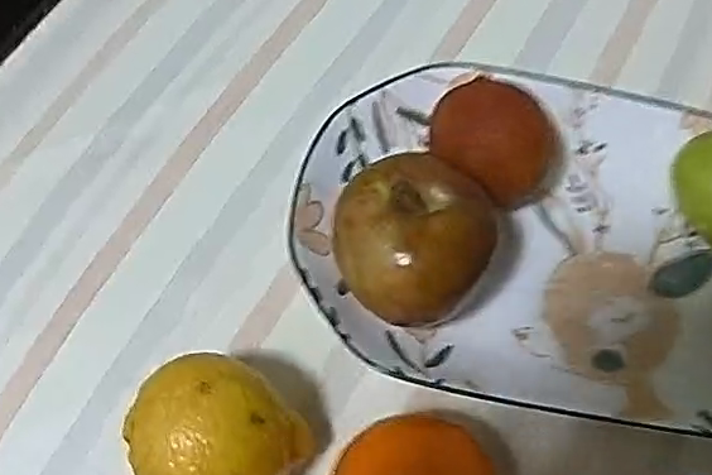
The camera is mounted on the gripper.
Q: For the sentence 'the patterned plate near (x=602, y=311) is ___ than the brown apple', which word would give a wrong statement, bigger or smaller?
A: smaller
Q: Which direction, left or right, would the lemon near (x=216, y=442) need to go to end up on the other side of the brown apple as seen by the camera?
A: right
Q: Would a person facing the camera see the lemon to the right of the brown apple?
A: yes
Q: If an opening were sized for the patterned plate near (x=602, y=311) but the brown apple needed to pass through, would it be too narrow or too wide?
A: too wide
